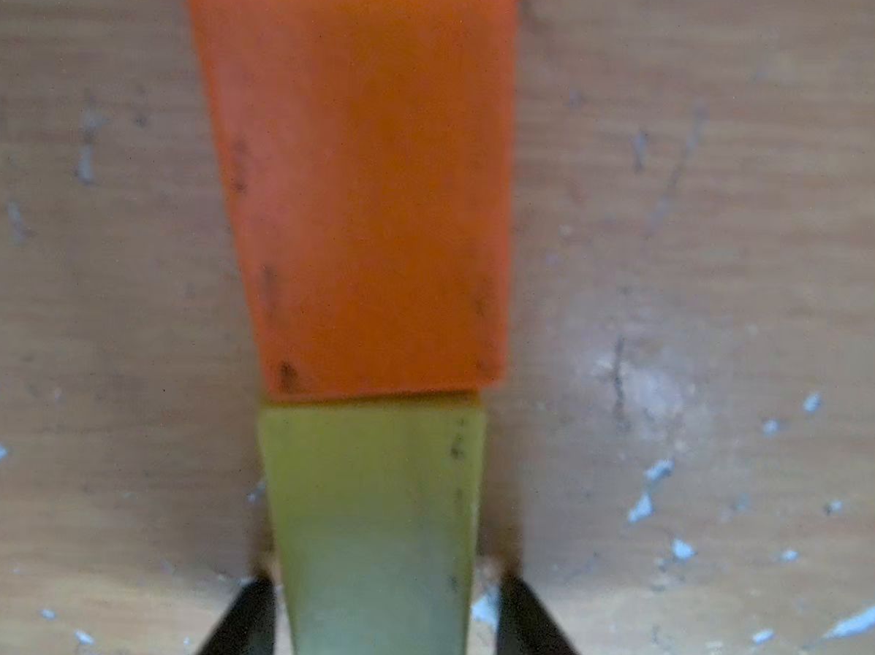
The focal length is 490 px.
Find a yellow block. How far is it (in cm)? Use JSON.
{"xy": [376, 464], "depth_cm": 6.8}
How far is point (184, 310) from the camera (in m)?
0.069
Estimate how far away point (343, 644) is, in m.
0.081
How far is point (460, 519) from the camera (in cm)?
7.2
